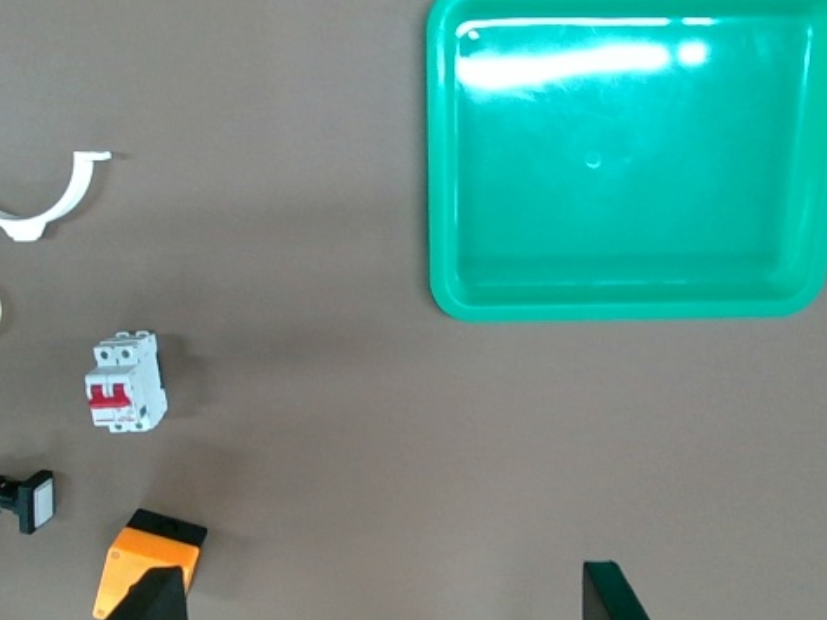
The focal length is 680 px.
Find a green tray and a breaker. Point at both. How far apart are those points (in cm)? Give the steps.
Green tray: pixel (639, 134), depth ≈ 55.2 cm
Breaker: pixel (124, 389), depth ≈ 54.0 cm
Gap across the image ≈ 46.7 cm
Depth gap = 55.2 - 54.0 = 1.2 cm
Total distance = √(gap across the image² + depth gap²) = √(46.7² + 1.2²) = 46.7 cm
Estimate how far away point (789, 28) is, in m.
0.529
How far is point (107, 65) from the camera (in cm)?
52.9
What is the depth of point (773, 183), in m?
0.565
